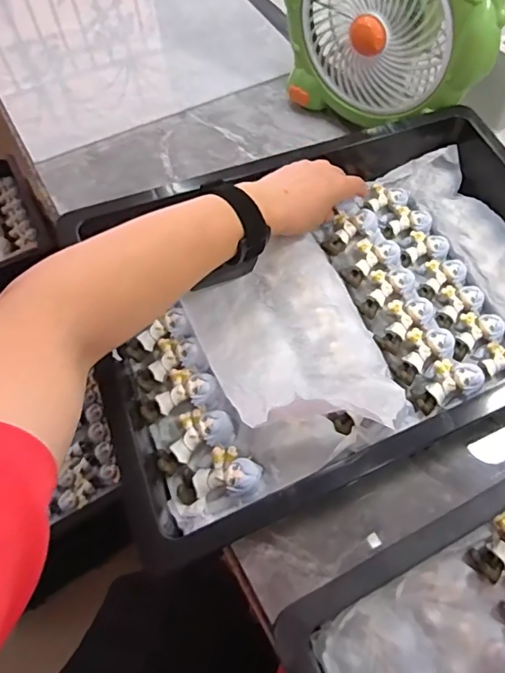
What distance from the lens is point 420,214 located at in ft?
1.721

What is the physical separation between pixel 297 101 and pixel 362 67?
0.098 metres

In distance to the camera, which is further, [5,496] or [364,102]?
[364,102]

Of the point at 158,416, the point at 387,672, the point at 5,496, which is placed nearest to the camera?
the point at 5,496

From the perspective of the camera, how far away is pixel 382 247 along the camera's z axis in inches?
18.77

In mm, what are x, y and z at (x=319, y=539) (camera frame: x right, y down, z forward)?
(57, 164, 423)

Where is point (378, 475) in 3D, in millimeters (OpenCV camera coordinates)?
(112, 120, 443)

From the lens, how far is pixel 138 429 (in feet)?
1.424

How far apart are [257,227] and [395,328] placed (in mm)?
160

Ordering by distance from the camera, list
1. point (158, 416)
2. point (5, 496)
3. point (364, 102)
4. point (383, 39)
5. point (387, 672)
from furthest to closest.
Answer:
point (364, 102)
point (383, 39)
point (158, 416)
point (387, 672)
point (5, 496)

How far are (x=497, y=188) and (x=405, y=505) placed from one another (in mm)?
352

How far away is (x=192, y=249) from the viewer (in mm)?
347

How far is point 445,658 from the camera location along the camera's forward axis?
35.7 cm

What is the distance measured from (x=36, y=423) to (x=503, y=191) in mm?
498

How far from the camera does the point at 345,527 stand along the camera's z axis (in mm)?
424

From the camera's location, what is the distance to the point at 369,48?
19.59 inches

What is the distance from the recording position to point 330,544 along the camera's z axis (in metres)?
0.421

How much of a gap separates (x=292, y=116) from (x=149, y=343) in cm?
37.9

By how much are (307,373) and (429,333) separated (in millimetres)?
120

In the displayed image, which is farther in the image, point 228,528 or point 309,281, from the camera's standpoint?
point 309,281

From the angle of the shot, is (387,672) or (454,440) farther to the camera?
(454,440)

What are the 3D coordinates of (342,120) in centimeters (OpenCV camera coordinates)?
(12.0, -29.1, 63.4)

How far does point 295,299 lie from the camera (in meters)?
0.454
